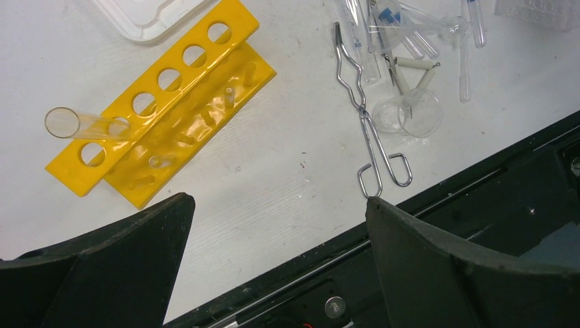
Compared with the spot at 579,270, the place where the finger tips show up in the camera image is higher.
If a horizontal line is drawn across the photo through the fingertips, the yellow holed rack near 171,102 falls above it.
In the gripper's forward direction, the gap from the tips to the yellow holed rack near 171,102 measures 13.5 cm.
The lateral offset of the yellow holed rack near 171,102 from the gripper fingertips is 10.4 cm left.
